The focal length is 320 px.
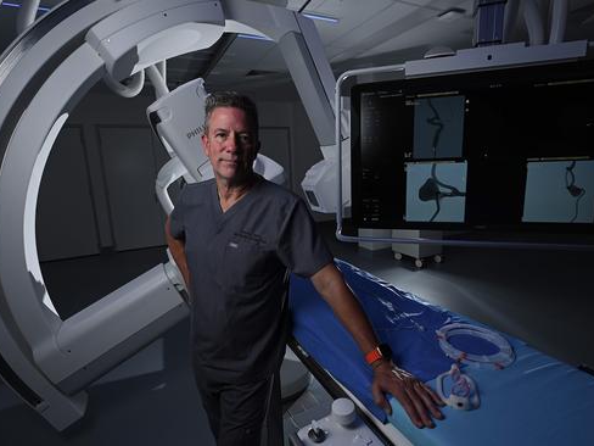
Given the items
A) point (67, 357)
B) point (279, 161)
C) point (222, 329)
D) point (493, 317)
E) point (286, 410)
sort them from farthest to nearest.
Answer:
point (279, 161)
point (493, 317)
point (286, 410)
point (67, 357)
point (222, 329)

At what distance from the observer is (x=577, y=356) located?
2.34 m

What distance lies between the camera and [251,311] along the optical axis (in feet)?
3.69

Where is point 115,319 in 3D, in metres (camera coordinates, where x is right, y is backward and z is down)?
(-0.95, -1.70, 0.50)

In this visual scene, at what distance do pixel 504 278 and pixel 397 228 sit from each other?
337cm

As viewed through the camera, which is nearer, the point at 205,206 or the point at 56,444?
the point at 205,206

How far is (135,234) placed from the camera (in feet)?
19.1

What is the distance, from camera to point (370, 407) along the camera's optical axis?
979 mm

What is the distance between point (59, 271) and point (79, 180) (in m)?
1.48

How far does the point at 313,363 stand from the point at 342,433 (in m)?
0.38

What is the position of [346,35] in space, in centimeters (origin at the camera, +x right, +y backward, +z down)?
(52, -338, -196)

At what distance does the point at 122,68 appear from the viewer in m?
1.37

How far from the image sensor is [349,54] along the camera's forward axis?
13.1 ft

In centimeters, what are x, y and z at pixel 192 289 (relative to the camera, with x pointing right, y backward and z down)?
(-39, -124, 25)

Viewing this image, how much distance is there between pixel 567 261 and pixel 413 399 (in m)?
4.81

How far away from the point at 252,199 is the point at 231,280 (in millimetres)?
287

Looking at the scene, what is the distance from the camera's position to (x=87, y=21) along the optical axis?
134 cm

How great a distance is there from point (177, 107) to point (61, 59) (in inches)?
20.0

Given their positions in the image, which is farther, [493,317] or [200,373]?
[493,317]

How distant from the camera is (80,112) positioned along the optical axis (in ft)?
16.9

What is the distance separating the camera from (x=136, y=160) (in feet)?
18.5

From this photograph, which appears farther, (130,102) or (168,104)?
(130,102)

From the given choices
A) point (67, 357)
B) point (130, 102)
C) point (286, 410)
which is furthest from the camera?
point (130, 102)
